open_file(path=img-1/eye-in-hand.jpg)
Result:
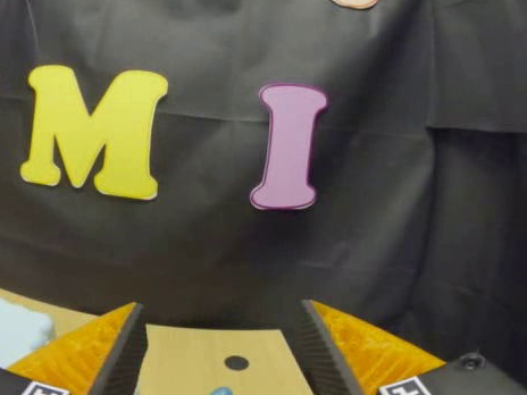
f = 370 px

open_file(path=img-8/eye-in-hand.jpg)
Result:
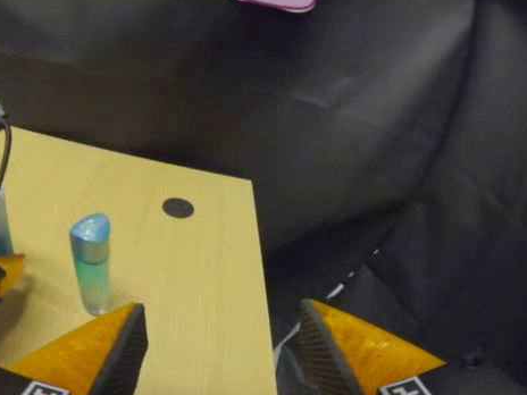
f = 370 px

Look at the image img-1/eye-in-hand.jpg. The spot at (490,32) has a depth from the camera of 77.0 centimeters.
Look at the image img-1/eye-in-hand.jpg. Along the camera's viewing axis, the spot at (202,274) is 85.2 centimeters out.
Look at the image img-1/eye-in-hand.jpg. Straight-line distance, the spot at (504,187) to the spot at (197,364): 87.7 centimeters.
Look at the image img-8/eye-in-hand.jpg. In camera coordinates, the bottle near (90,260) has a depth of 34.0 centimeters.
